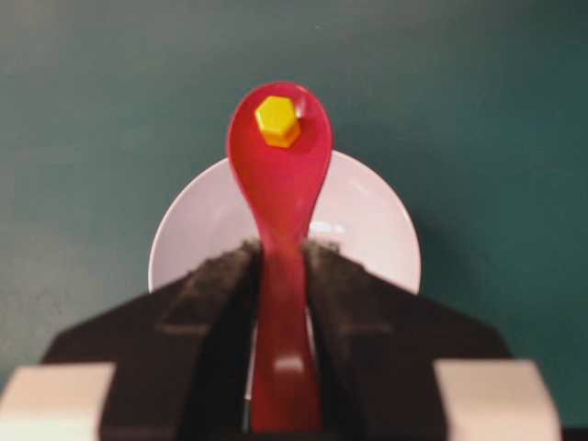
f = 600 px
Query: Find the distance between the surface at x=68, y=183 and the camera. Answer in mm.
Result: The depth is 442 millimetres.
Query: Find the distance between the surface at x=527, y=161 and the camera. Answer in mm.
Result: The depth is 412 millimetres.
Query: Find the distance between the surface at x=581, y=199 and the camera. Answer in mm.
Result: The depth is 397 millimetres.
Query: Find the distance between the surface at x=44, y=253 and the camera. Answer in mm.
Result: The depth is 421 millimetres.
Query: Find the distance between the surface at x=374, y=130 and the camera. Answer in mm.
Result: The depth is 433 millimetres.
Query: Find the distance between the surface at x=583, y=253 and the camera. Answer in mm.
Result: The depth is 382 millimetres.
